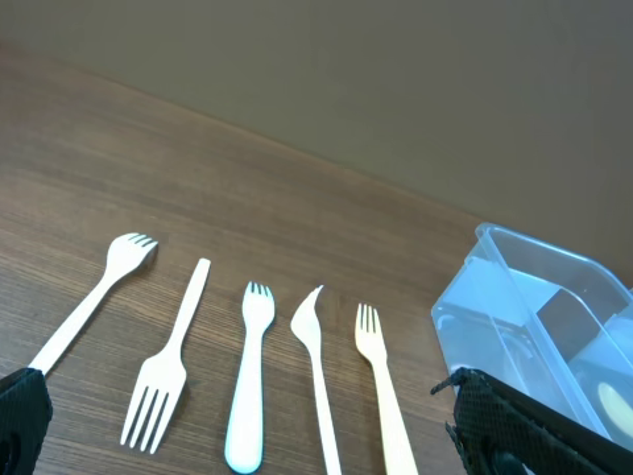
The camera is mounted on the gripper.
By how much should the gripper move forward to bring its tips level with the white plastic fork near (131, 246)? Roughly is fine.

approx. 23 cm

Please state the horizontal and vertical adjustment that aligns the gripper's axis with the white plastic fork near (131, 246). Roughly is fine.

left: 10 cm, down: 8 cm

